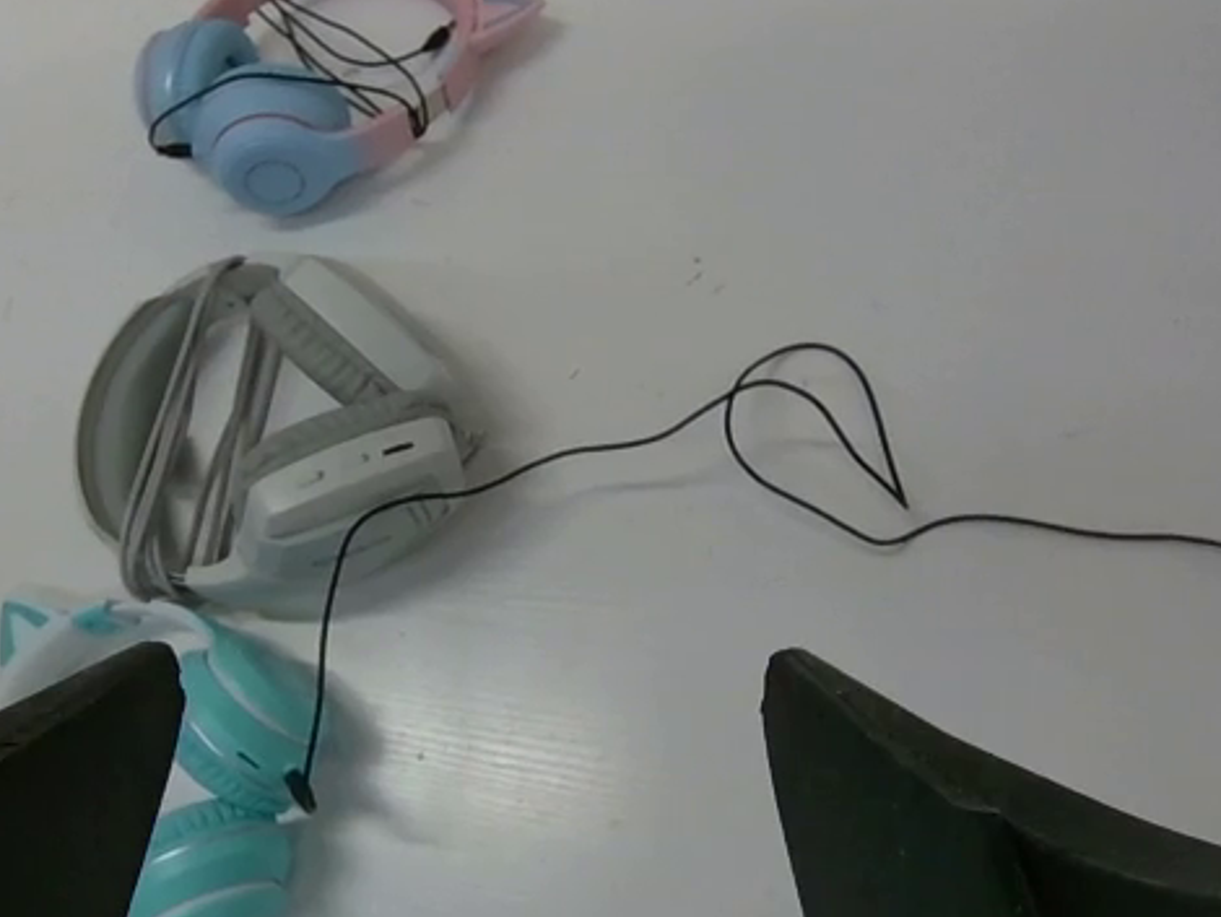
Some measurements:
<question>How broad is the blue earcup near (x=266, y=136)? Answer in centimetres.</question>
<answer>8.2 centimetres</answer>
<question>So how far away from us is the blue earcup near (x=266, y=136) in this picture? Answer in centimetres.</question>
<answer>54.8 centimetres</answer>
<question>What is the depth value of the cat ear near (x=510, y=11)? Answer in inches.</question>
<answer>23.2 inches</answer>
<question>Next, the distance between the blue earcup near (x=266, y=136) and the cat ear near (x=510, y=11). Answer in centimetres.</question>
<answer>16.5 centimetres</answer>
